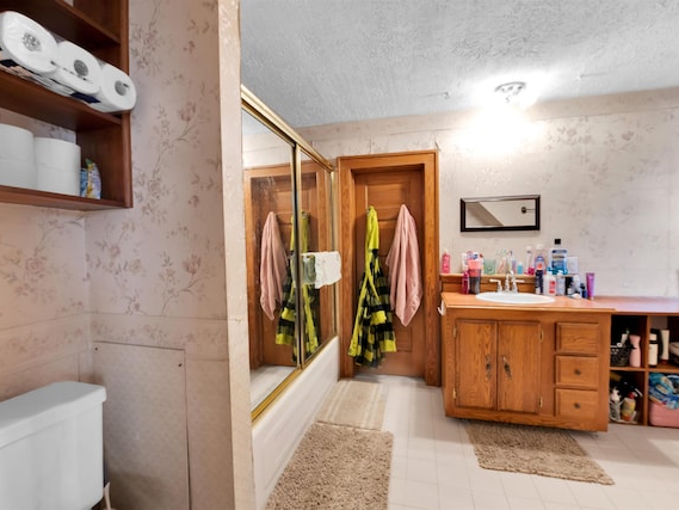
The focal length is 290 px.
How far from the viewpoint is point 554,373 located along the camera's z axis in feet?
5.60

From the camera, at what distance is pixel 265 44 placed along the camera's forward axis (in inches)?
59.3

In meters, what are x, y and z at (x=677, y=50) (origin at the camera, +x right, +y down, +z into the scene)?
(1.88, -1.13, 1.53)

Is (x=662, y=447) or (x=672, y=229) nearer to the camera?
(x=662, y=447)

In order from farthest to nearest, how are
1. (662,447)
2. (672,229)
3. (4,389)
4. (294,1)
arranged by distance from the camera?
(672,229) → (662,447) → (294,1) → (4,389)

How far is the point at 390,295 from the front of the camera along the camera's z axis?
8.22 ft

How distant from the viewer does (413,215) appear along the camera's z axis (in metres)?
2.53

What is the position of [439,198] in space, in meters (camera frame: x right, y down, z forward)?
(0.84, -0.47, 2.37)

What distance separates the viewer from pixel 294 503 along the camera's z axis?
1.35 metres

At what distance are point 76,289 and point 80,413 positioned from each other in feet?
1.35

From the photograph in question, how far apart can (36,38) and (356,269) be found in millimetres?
2241

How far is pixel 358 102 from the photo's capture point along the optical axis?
7.00ft

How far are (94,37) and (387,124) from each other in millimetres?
1967

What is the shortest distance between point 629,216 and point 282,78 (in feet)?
8.58

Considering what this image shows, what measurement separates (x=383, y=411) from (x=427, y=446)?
42 centimetres

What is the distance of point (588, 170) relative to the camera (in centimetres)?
209

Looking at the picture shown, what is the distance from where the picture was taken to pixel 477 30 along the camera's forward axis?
140cm

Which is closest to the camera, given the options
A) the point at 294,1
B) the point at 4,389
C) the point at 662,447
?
the point at 4,389

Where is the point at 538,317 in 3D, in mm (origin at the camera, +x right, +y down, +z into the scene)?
(1225, 380, 1719)

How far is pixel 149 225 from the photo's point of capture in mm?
956

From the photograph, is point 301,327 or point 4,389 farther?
point 301,327

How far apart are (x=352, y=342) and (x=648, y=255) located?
230 cm

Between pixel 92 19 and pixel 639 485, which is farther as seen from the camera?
pixel 639 485
